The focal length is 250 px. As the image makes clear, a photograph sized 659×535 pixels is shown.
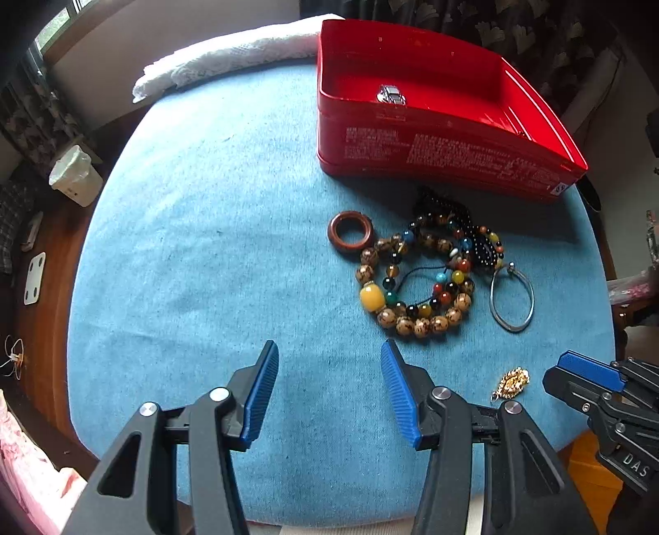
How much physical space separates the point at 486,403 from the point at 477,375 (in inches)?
0.86

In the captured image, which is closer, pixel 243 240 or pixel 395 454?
pixel 395 454

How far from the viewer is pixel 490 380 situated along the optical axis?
13.5 centimetres

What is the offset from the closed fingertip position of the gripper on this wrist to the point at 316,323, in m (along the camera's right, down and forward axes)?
(-0.007, -0.009, 0.017)

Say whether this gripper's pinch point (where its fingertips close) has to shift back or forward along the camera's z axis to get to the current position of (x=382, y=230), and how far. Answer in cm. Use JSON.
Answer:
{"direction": "forward", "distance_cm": 3.7}

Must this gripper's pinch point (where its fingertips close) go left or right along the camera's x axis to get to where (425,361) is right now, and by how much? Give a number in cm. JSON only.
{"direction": "right", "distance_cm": 5.9}

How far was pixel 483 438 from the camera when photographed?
6.0cm

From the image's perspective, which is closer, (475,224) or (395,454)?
(395,454)

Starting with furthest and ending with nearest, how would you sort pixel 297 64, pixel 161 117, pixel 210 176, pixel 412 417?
1. pixel 297 64
2. pixel 161 117
3. pixel 210 176
4. pixel 412 417

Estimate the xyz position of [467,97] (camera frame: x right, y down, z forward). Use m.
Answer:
(0.183, -0.243, 0.233)

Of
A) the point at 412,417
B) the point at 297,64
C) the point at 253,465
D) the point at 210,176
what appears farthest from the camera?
the point at 297,64

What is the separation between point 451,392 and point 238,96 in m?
0.323

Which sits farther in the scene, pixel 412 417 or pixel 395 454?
pixel 395 454

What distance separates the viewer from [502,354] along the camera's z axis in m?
0.140

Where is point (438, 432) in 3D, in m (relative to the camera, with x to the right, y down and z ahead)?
(0.033, 0.047, 0.062)

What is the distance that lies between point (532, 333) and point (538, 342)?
10 millimetres

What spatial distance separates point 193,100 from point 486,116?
1.209ft

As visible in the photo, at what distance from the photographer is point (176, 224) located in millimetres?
168

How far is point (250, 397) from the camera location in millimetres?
75

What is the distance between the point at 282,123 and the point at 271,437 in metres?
0.250

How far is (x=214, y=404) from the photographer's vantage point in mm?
67

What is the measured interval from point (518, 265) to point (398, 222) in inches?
4.24

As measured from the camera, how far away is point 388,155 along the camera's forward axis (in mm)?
156

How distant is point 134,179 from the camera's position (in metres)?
0.186

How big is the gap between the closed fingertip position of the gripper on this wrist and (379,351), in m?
0.033

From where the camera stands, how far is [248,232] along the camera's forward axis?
0.543 ft

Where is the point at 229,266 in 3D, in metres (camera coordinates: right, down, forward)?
(-0.066, -0.009, 0.158)
